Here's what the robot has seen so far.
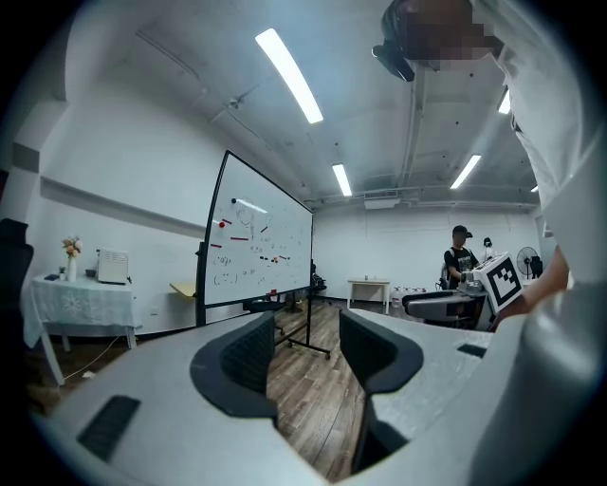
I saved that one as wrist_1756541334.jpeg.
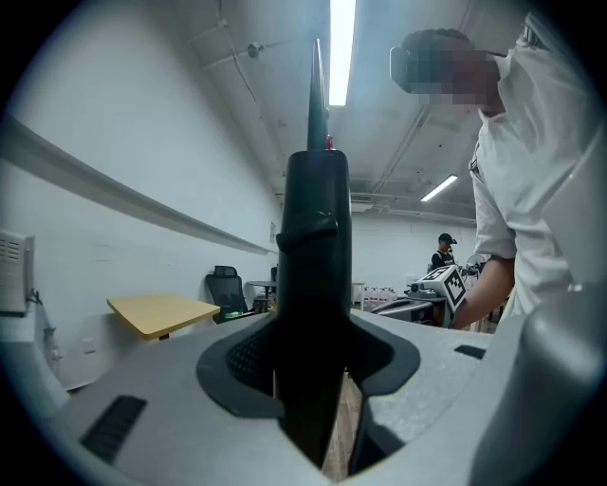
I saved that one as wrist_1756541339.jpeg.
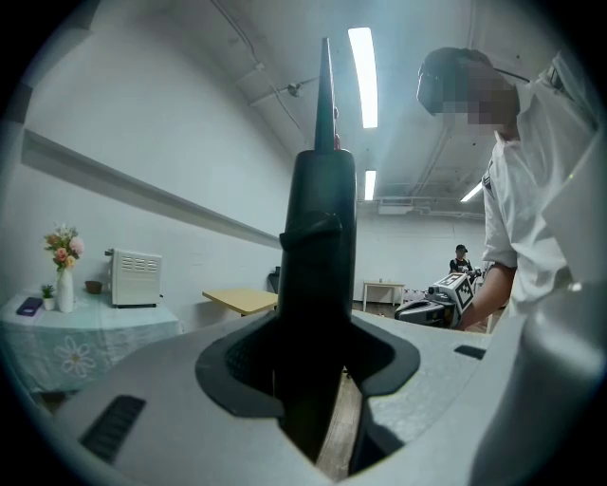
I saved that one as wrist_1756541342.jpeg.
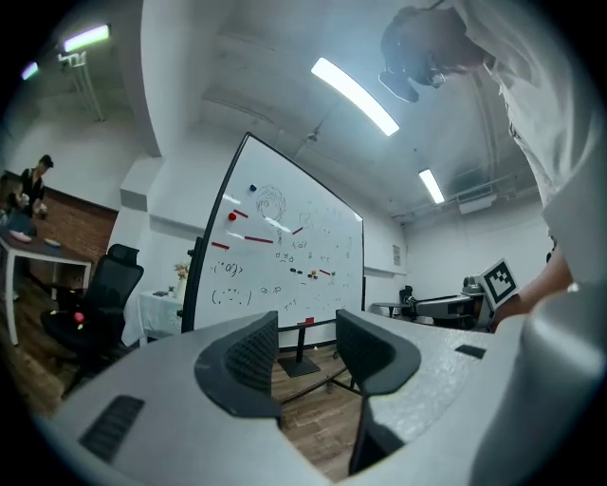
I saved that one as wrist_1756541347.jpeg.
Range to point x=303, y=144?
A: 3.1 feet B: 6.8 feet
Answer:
B: 6.8 feet
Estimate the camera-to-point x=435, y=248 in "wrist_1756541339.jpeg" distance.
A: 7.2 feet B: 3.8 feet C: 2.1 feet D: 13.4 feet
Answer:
D: 13.4 feet
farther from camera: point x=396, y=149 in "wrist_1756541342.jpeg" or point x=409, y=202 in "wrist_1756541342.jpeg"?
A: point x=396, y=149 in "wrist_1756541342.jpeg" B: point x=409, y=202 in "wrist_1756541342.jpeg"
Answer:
B: point x=409, y=202 in "wrist_1756541342.jpeg"
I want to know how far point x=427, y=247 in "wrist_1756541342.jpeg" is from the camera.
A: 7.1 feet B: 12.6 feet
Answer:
B: 12.6 feet
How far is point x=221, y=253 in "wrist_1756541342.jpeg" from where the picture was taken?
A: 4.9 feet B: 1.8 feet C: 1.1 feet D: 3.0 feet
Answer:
A: 4.9 feet
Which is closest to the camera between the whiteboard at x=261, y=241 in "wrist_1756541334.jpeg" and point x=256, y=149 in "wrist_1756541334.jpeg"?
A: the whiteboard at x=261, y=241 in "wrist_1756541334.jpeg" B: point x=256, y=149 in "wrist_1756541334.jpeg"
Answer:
A: the whiteboard at x=261, y=241 in "wrist_1756541334.jpeg"
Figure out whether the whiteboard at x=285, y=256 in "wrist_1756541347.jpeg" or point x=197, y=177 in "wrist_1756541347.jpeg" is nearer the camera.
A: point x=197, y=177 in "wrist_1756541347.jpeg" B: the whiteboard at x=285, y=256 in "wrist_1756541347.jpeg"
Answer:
B: the whiteboard at x=285, y=256 in "wrist_1756541347.jpeg"
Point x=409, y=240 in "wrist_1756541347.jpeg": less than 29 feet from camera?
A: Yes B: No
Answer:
A: Yes
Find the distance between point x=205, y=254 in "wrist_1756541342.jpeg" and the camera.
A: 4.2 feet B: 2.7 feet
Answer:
A: 4.2 feet
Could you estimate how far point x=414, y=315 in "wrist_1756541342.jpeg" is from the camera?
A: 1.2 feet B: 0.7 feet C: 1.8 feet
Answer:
B: 0.7 feet
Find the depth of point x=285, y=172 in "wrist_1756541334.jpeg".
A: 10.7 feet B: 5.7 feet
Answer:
A: 10.7 feet
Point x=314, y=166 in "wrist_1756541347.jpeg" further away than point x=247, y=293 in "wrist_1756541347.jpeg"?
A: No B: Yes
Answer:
B: Yes
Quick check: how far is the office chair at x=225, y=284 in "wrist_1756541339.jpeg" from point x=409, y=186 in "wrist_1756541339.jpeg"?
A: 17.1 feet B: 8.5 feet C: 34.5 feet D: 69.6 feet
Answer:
A: 17.1 feet
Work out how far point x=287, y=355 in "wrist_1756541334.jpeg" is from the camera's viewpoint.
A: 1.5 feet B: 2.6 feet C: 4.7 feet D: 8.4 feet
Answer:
C: 4.7 feet
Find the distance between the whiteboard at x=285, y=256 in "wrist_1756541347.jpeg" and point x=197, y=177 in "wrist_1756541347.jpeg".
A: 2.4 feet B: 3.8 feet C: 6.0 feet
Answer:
C: 6.0 feet
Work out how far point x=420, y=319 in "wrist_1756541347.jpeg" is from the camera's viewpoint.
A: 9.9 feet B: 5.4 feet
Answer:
A: 9.9 feet
